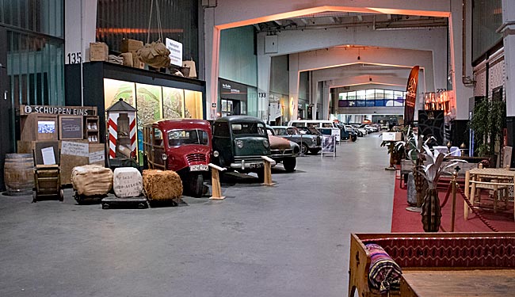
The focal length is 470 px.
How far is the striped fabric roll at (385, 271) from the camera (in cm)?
266.4
